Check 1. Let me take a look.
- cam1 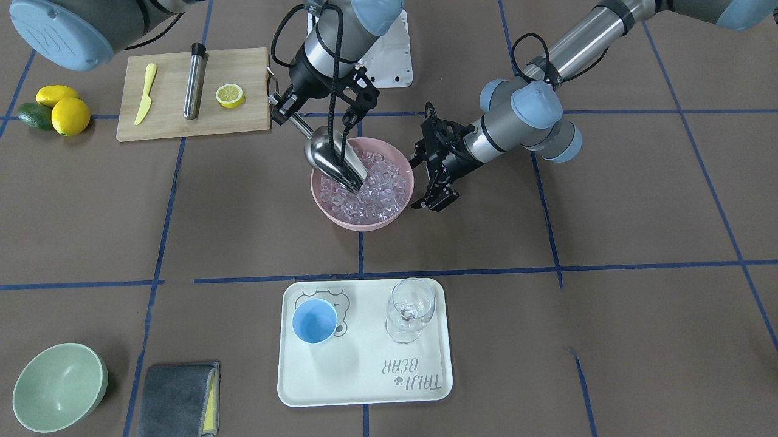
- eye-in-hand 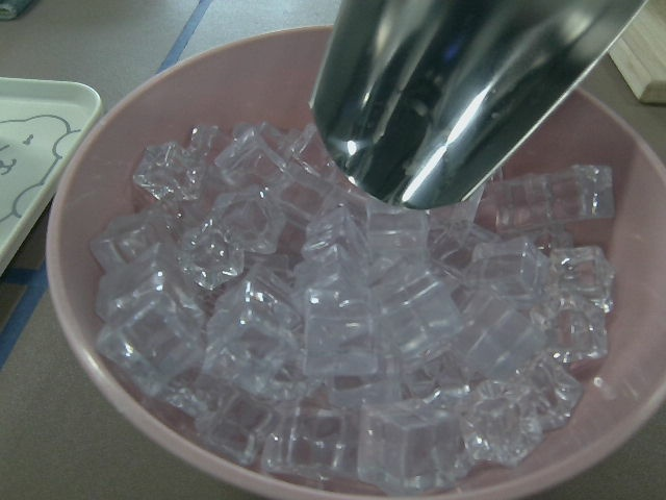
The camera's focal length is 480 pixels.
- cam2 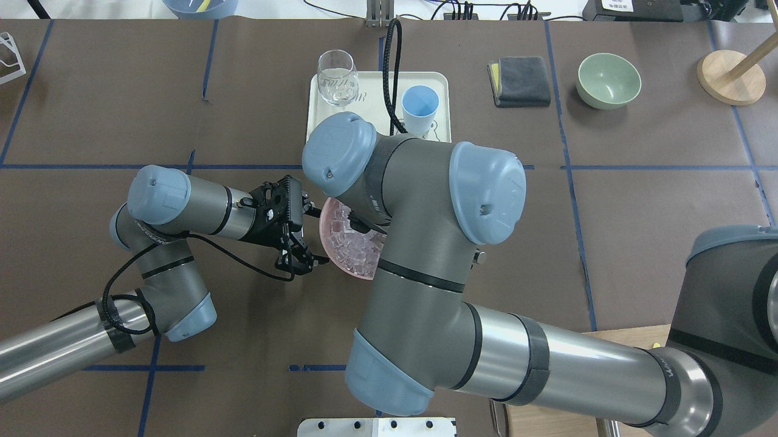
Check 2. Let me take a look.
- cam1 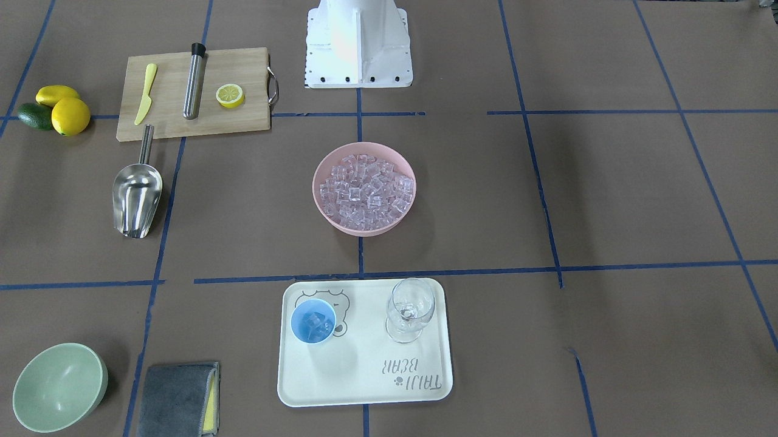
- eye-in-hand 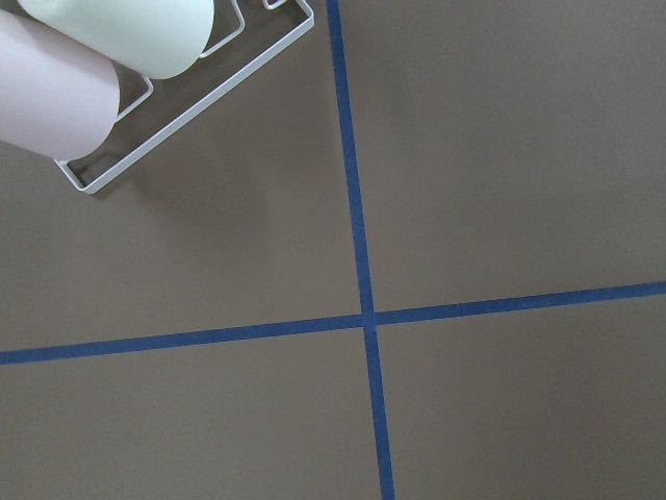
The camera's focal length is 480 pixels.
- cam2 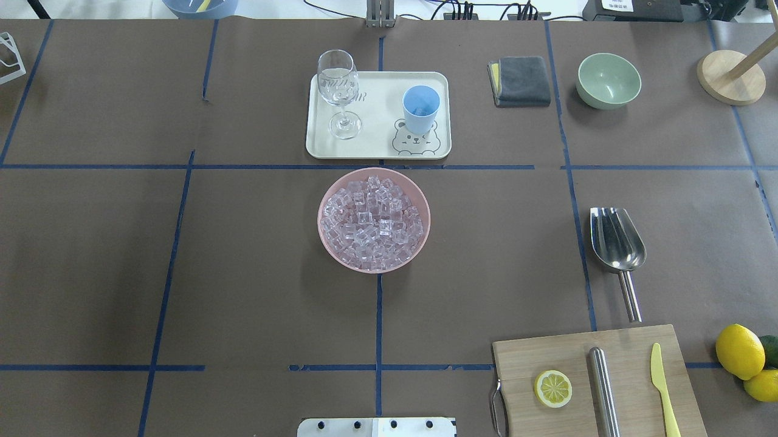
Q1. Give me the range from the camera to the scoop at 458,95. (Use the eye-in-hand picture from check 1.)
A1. Around 14.4 cm.

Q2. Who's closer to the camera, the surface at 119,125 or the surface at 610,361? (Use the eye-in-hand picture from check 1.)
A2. The surface at 610,361 sits closer.

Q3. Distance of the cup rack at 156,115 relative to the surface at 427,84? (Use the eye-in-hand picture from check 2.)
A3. Straight line: 21.0 cm.

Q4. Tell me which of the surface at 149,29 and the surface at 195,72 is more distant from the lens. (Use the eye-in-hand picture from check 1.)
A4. It's the surface at 149,29.

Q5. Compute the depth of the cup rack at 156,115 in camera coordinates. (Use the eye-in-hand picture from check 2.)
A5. Around 37.2 cm.

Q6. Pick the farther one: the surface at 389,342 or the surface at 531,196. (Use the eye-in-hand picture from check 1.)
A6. The surface at 531,196 is further away.

